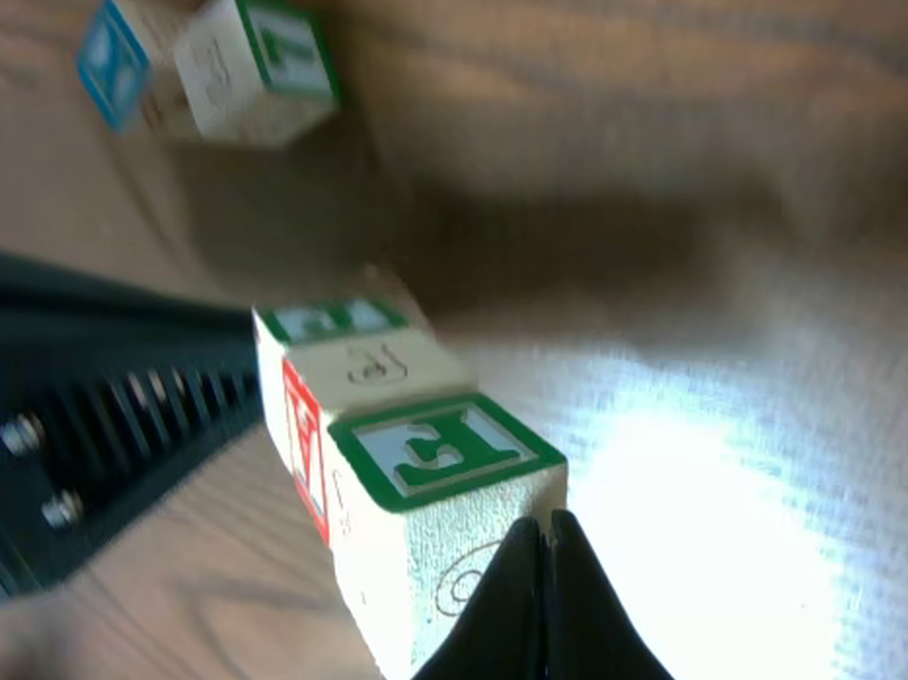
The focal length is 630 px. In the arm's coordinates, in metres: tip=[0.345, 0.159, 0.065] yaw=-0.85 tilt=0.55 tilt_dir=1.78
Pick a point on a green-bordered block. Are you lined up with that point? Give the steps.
Green-bordered block: at (443, 470)
Where the gripper would land: (666, 431)
Error right in the picture ≈ -0.017 m
Error up in the picture ≈ 0.011 m (measured parallel to the ground, though from here the point appears below the landing spot)
Picture right, in the arm's axes = (cos(yaw), sin(yaw)) = (cos(-0.85), sin(-0.85)) = (0.660, -0.751)
Picture up, in the arm's axes = (-sin(yaw), cos(yaw)) = (0.751, 0.660)
Move = error right × picture right + error up × picture up = -0.017 × (0.660, -0.751) + 0.011 × (0.751, 0.660) = (-0.003, 0.020) m
Target = tip + move = (0.345, 0.159) + (-0.003, 0.020) = (0.342, 0.179) m
Length of the move = √((-0.003)² + 0.020²) = 0.02022 m
Lined up (within 0.02 m)? 0.02022 ≥ 0.02, so no
